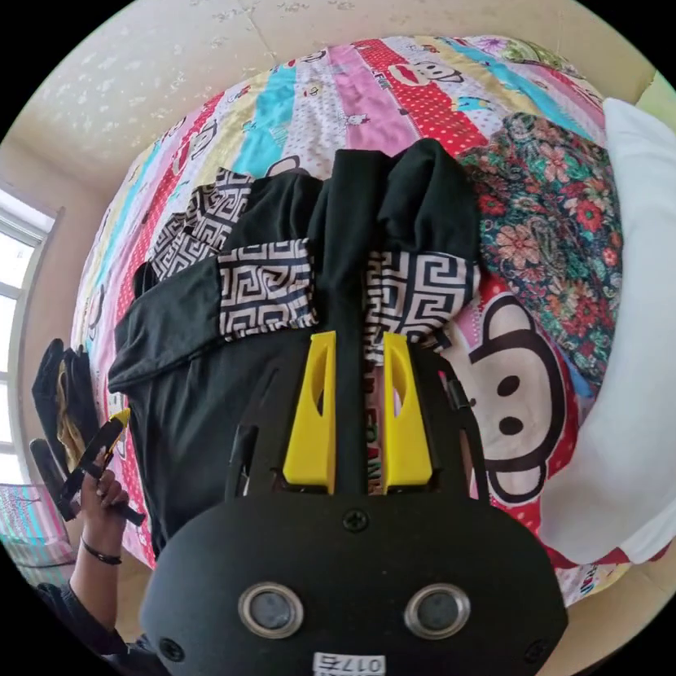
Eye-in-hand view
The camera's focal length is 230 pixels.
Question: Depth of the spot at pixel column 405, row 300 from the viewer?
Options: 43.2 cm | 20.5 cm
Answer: 20.5 cm

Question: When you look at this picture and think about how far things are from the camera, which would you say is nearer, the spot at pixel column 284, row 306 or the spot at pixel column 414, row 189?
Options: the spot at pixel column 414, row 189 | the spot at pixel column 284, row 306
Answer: the spot at pixel column 414, row 189

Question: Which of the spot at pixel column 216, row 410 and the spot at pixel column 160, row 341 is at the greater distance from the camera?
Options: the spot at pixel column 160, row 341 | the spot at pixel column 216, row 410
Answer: the spot at pixel column 160, row 341

